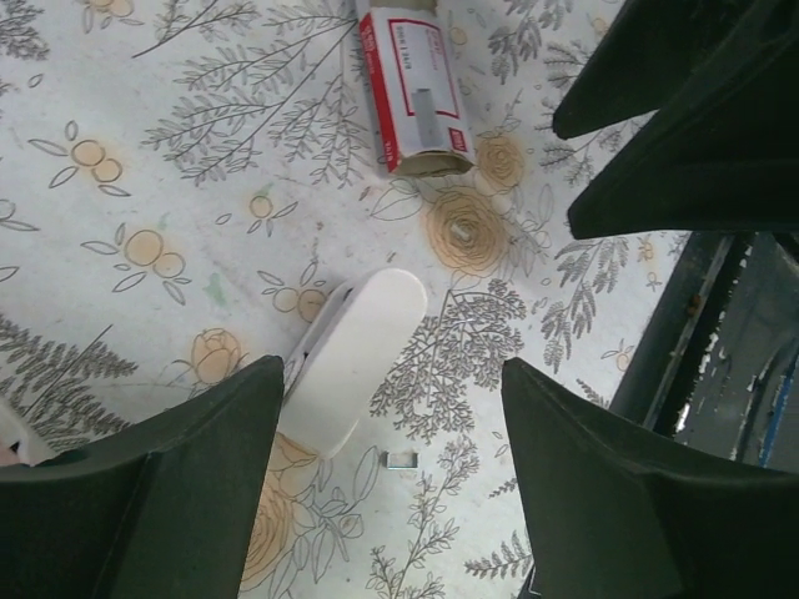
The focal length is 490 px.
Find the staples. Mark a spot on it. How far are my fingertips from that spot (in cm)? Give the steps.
Where the fingertips would meet: at (390, 366), depth ~ 14.9 cm
Staples: at (412, 86), depth ~ 19.6 cm
Forward = object depth - fingertip depth = 19.6 - 14.9 = 4.7 cm
Right of the fingertips ~ 0.8 cm
Down from the fingertips ~ -10.7 cm
Total distance = sqrt(forward**2 + right**2 + down**2) = sqrt(4.7**2 + 0.8**2 + (-10.7)**2) = 11.7 cm
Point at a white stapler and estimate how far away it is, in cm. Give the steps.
Location: (357, 363)
Edge pixels: (291, 440), (405, 269)
Size in the image = sqrt((405 - 291)**2 + (440 - 269)**2) = 206 px
Physical size ~ 6.3 cm
Distance = focal length * physical size / size in the image = 490 * 6.3 / 206 = 15.0 cm
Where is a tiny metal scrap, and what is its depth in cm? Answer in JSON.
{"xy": [402, 461], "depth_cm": 18.9}
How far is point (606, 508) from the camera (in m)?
0.077
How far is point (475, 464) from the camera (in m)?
0.200
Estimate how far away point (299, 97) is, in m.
0.196
